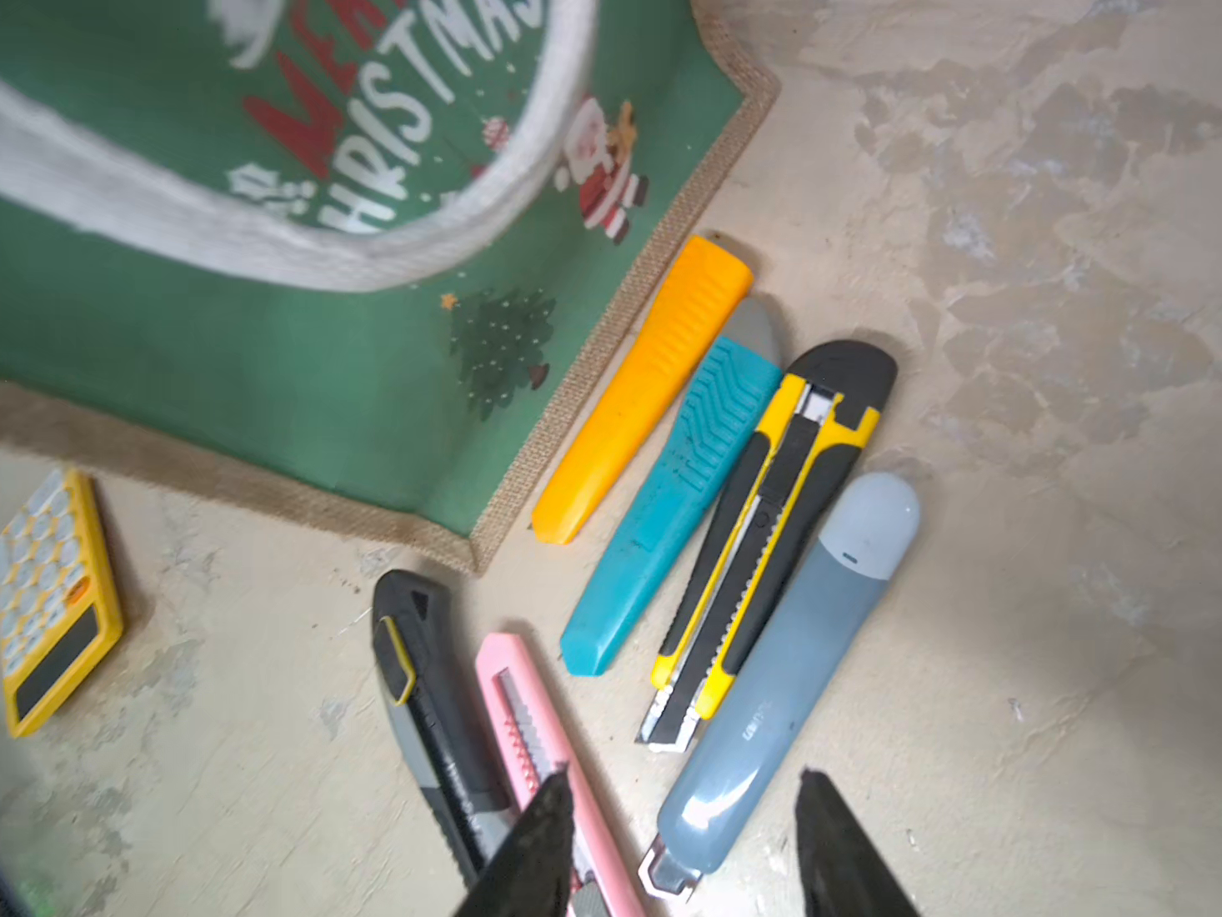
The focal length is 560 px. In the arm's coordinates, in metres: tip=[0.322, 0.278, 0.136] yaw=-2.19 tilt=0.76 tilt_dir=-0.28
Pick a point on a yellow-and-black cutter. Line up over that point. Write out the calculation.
Yellow-and-black cutter: at (820, 418)
Going straight down, the gripper lands at: (784, 729)
Offset right in the picture ≈ 0.018 m
Offset up in the picture ≈ 0.104 m
Picture right, in the arm's axes = (cos(yaw), sin(yaw)) = (cos(-2.19), sin(-2.19)) = (-0.580, -0.814)
Picture up, in the arm's axes = (-sin(yaw), cos(yaw)) = (0.814, -0.580)
Move = offset right · picture right + offset up · picture up = 0.018 · (-0.580, -0.814) + 0.104 · (0.814, -0.580) = (0.074, -0.075) m
Target = tip + move = (0.322, 0.278) + (0.074, -0.075) = (0.396, 0.203) m
Length of the move = √(0.074² + (-0.075)²) = 0.105 m
Lined up before the move (within 0.02 m)? 0.105 ≥ 0.02, so no
